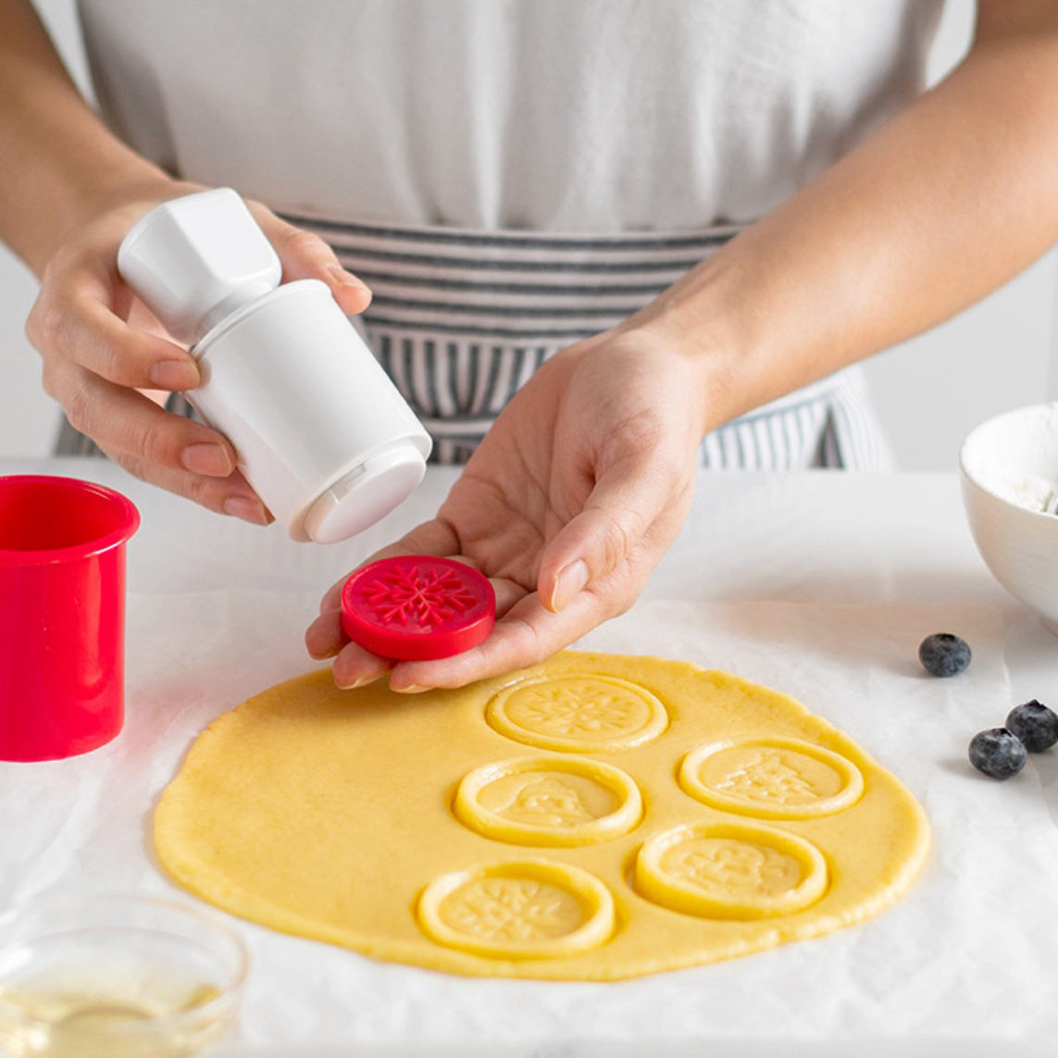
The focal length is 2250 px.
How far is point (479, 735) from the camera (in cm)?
76.7
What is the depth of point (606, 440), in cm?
81.5
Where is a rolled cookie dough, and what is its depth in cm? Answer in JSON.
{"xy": [541, 821], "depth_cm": 71.8}
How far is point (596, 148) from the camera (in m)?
0.952
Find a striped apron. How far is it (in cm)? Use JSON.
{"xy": [546, 309], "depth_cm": 96.8}
